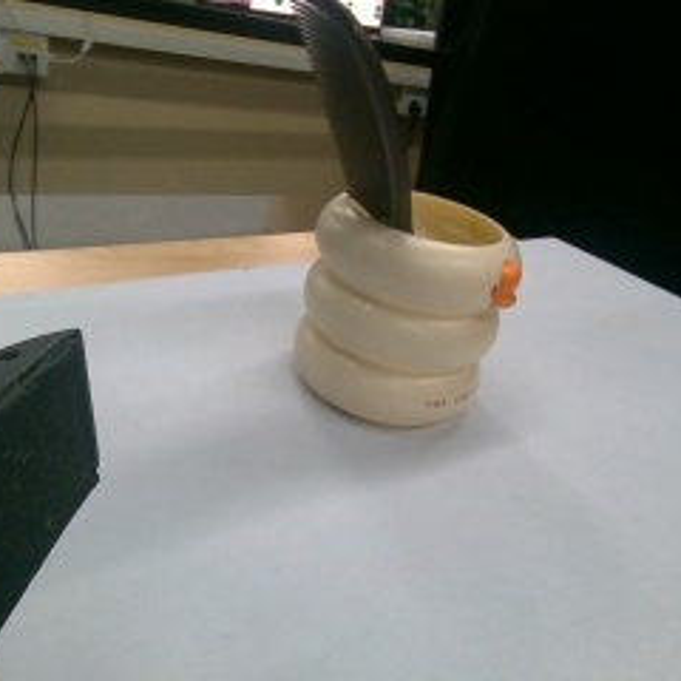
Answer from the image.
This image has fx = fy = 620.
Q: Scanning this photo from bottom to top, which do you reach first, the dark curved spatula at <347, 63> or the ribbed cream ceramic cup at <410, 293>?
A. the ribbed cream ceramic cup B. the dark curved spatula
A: A.
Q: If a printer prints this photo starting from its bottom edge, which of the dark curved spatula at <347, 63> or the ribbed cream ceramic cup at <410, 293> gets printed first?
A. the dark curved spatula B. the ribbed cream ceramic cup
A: B.
